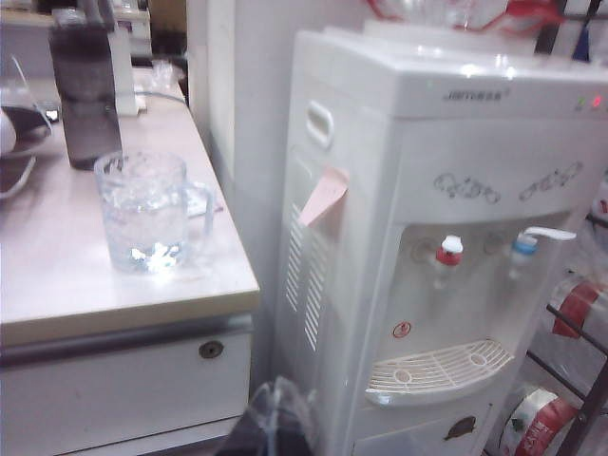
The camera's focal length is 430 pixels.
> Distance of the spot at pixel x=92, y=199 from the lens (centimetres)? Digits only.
52.7
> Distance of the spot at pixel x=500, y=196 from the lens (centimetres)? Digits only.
44.6
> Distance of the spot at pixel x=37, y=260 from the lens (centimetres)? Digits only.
41.0
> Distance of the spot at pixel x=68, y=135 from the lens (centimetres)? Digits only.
58.4
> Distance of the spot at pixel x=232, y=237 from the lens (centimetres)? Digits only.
47.9
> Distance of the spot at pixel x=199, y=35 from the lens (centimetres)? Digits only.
83.2
